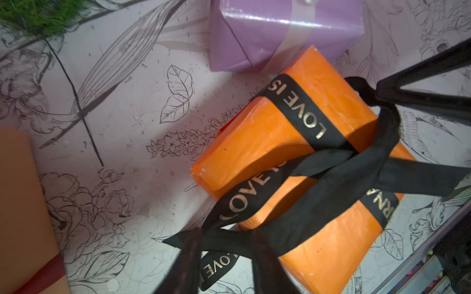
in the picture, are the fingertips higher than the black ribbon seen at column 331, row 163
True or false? False.
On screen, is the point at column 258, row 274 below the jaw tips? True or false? True.
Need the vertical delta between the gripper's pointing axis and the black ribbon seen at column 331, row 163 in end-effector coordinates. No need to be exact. Looks like 3 cm up.
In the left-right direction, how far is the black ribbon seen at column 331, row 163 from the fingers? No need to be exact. Close to 7 cm right.
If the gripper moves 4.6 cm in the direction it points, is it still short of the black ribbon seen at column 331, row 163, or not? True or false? False
